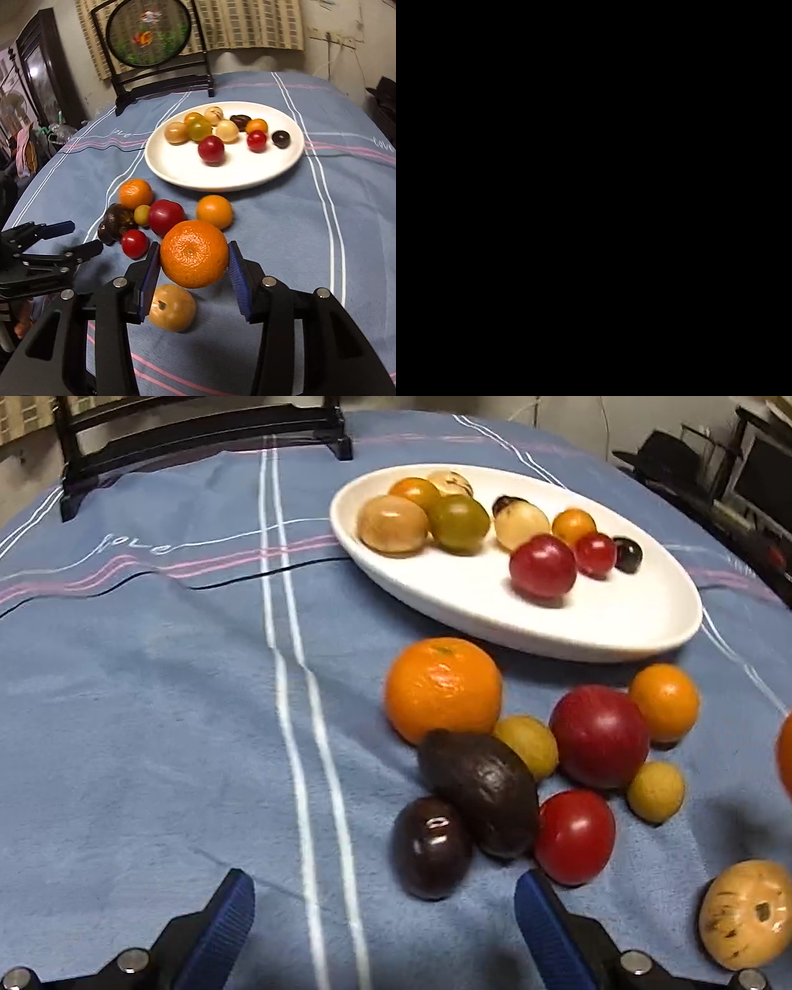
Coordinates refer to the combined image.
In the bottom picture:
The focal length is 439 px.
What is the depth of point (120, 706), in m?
0.178
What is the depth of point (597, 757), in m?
0.147
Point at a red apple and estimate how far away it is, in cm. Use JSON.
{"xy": [599, 736], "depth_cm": 14.6}
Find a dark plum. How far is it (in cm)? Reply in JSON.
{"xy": [431, 847], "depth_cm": 12.6}
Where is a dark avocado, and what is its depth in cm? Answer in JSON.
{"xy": [480, 792], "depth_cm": 12.5}
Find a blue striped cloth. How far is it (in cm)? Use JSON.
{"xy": [99, 735], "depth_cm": 16.8}
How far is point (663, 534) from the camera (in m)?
0.339
